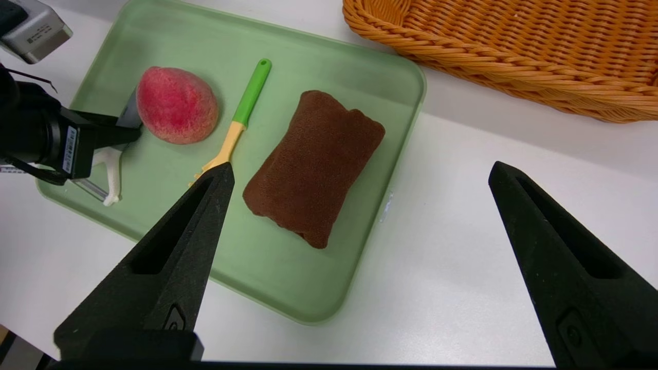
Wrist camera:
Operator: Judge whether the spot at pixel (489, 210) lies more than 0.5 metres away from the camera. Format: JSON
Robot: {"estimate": false}
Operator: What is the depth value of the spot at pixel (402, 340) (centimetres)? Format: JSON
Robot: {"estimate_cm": 28.5}
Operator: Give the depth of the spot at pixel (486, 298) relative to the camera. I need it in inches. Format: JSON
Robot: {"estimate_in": 11.1}
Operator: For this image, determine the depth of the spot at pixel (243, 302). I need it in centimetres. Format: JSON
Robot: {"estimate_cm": 31.6}
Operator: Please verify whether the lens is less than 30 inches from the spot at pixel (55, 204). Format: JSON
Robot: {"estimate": true}
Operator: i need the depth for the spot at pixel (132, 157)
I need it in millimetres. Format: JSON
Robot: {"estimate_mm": 372}
